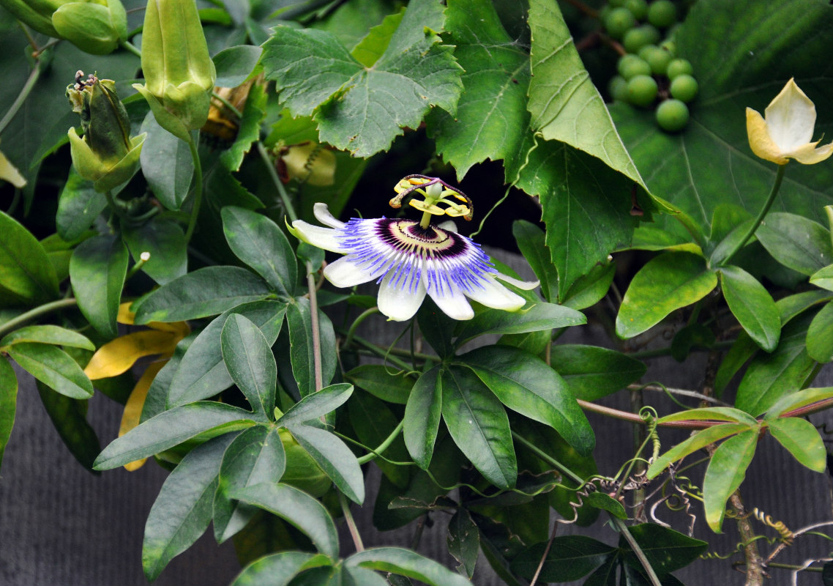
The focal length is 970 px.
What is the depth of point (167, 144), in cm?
35.0
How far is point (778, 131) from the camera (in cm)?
31.3
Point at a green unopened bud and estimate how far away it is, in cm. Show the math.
Position in the image: (102, 134)
Edge pixels: (82, 72), (114, 187)
Size in pixels = √((114 - 82)² + (187 - 72)²) = 119 px
Actual size ≈ 3.9 cm
Depth = focal length · actual size / size in pixels = 970 · 3.9 / 119 = 31.8 cm
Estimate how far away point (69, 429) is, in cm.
35.4
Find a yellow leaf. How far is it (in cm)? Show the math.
Position in the image: (137, 406)
Edge pixels: (125, 469), (149, 364)
Size in pixels = √((149 - 125)² + (469 - 364)²) = 108 px
Actual size ≈ 3.8 cm
Depth = focal length · actual size / size in pixels = 970 · 3.8 / 108 = 34.1 cm
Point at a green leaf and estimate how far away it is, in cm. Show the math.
Position in the image: (173, 431)
Edge pixels: (96, 459), (247, 411)
Size in pixels = √((247 - 96)² + (459 - 411)²) = 158 px
Actual size ≈ 4.6 cm
Depth = focal length · actual size / size in pixels = 970 · 4.6 / 158 = 28.2 cm
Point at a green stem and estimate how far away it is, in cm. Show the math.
Position in the image: (195, 189)
Edge pixels: (190, 241), (193, 138)
Size in pixels = √((193 - 190)² + (241 - 138)²) = 103 px
Actual size ≈ 3.6 cm
Depth = focal length · actual size / size in pixels = 970 · 3.6 / 103 = 33.9 cm
